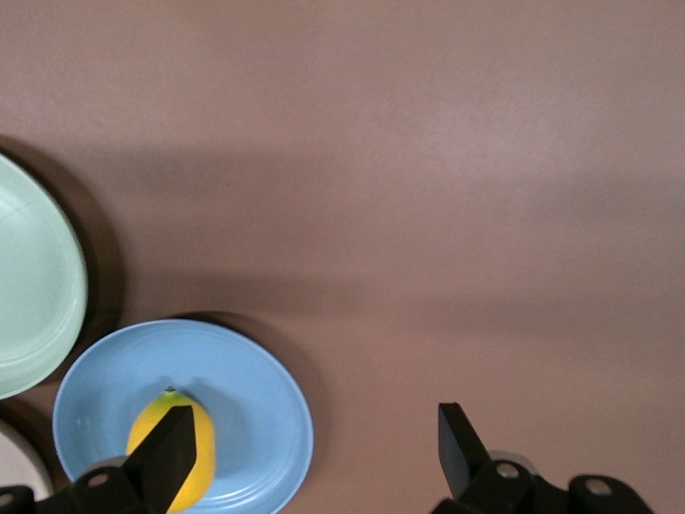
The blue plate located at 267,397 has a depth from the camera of 33 cm.
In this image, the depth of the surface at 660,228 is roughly 31 cm.
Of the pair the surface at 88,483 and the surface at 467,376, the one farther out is the surface at 467,376.
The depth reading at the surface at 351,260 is 32 cm.
